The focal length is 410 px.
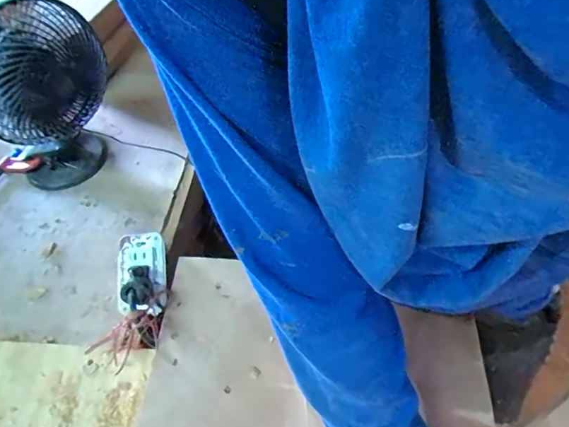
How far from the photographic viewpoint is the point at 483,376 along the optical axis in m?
0.50

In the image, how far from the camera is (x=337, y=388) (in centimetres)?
31.8

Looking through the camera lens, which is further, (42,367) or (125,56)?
(125,56)

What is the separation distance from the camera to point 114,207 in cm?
68.3

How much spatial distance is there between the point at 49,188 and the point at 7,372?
31.1cm

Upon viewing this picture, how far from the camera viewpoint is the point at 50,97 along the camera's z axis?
0.58 metres

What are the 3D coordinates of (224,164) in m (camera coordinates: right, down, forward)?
(-0.037, -0.030, 0.249)

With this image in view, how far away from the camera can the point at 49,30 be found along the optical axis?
56.0 centimetres

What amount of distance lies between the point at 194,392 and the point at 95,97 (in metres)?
0.49

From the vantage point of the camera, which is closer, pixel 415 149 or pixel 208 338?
pixel 415 149

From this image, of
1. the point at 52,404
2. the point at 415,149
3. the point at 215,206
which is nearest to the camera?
the point at 415,149

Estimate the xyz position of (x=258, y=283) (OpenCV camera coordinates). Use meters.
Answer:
(-0.019, 0.050, 0.292)

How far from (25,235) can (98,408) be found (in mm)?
322

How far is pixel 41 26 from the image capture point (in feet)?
1.80

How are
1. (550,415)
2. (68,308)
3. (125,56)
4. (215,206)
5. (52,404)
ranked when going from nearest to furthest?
(215,206)
(550,415)
(52,404)
(68,308)
(125,56)

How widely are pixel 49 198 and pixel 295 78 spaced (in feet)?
2.13

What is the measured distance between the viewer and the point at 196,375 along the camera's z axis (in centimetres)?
50.2

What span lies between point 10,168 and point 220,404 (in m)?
0.57

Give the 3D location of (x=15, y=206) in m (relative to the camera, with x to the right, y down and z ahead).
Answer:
(-0.462, -0.013, 0.686)

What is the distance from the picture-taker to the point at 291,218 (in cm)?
25.9

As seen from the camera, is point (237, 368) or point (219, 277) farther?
point (219, 277)

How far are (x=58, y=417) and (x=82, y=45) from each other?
0.51 m

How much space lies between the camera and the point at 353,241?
24.4 cm
